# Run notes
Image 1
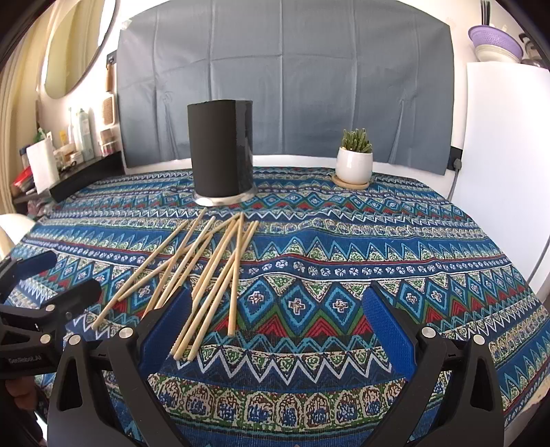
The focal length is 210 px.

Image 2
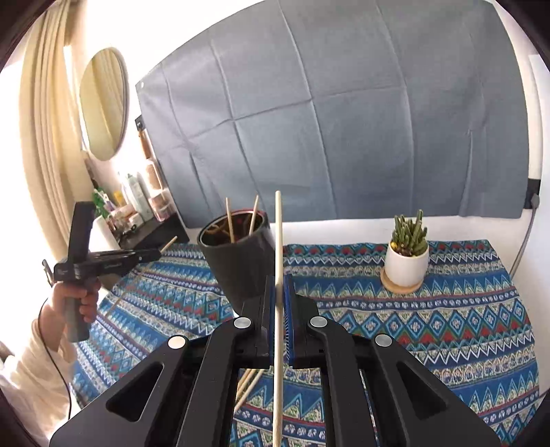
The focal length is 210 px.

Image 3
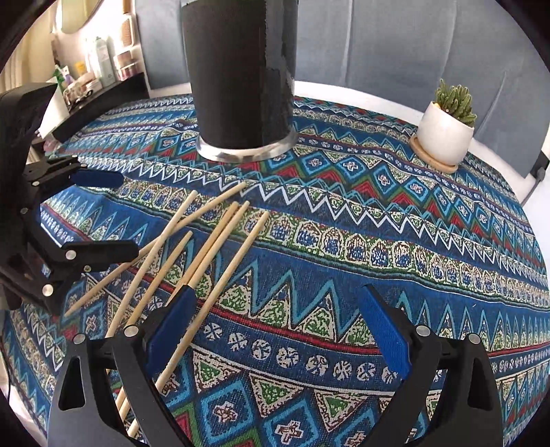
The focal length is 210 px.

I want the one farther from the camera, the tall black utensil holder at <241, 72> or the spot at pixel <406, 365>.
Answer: The farther one is the tall black utensil holder at <241, 72>.
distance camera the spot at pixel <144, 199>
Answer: It's 6.6 inches away.
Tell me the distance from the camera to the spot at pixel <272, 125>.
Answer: Somewhere near 7.3 inches.
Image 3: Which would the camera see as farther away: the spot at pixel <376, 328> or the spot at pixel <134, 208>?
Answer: Looks like the spot at pixel <134, 208>.
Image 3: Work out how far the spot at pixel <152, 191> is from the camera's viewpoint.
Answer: The spot at pixel <152, 191> sits about 6.8 inches away.
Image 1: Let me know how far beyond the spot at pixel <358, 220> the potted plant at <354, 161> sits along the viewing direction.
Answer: Just about 3.3 inches.
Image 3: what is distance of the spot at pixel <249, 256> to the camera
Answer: About 5.3 inches.
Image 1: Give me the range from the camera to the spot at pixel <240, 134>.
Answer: 11.6 inches.
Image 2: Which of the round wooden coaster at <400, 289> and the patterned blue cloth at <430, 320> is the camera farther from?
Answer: It's the round wooden coaster.
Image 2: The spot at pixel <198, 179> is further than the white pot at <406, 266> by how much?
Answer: It's 14.6 inches farther away.
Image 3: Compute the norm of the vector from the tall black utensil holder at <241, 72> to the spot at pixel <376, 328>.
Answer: Just about 7.6 inches.
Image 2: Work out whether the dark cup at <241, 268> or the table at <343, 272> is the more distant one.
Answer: The farther one is the table.
